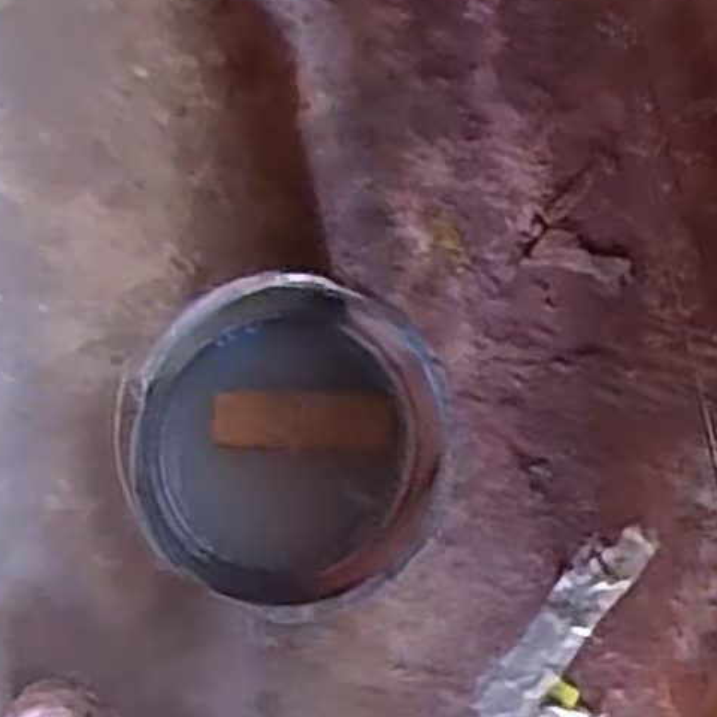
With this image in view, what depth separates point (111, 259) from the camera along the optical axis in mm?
1007

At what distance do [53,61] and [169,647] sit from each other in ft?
1.82

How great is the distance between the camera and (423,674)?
3.497 ft

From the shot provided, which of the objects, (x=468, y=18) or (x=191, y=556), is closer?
(x=191, y=556)

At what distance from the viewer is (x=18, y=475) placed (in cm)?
99.8

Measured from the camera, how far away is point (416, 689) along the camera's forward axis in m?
1.07

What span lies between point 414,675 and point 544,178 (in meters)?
0.51

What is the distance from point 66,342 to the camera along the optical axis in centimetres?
100.4

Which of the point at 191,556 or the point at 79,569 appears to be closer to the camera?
the point at 191,556

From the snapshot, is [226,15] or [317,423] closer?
[317,423]

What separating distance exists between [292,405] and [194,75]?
1.121ft

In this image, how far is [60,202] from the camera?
3.275ft

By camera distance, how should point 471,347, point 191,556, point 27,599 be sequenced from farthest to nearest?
point 471,347
point 27,599
point 191,556

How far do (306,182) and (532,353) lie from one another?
0.931 ft

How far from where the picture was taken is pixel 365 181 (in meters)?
1.07

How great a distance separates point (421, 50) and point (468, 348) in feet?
0.97

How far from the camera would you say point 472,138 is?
3.593ft

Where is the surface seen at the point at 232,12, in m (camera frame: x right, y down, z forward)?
(-0.121, -0.328, 1.048)

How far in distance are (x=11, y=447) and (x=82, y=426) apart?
0.07 m

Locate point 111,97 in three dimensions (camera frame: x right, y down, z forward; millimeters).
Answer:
(-229, -240, 1008)

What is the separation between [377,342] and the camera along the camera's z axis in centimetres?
89.1

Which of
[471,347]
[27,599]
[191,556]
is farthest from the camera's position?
[471,347]

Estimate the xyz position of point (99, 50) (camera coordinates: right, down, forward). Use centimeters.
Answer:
(-24.0, -28.3, 100.7)
